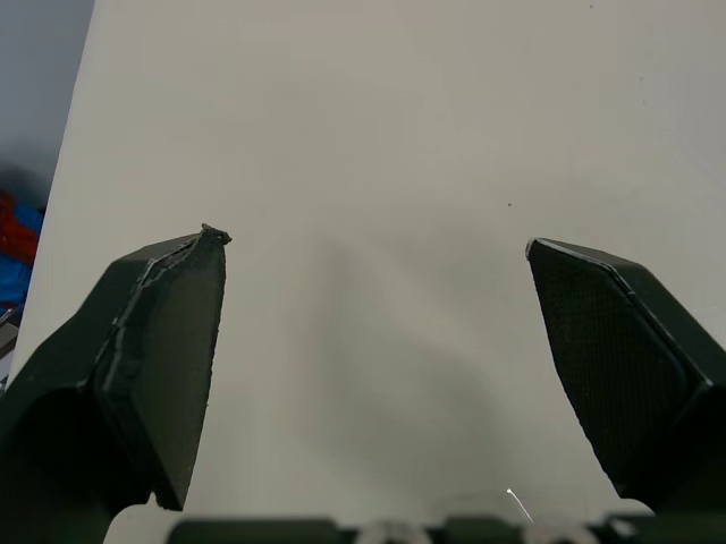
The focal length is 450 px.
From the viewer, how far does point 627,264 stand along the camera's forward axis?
0.236 feet

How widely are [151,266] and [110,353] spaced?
1.6 centimetres

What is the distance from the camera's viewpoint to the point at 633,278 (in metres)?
0.069

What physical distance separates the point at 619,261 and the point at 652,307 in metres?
0.012

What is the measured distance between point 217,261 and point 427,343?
6.4 centimetres

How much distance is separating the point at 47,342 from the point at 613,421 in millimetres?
83

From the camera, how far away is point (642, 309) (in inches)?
2.52

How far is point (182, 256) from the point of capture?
0.074m

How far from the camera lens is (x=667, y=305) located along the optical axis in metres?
0.065

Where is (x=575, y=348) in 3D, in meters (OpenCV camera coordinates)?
(0.039, 0.014, 0.081)

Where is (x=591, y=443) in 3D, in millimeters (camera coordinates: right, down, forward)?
(39, 30, 76)

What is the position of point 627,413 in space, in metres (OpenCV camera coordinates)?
(0.040, 0.021, 0.066)

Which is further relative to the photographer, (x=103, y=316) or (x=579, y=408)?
(x=579, y=408)

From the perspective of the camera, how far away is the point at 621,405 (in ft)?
0.222

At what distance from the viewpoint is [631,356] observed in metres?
0.065

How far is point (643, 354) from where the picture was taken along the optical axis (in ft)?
0.205

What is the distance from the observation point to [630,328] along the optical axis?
0.065m

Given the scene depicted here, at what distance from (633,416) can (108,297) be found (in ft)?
0.255
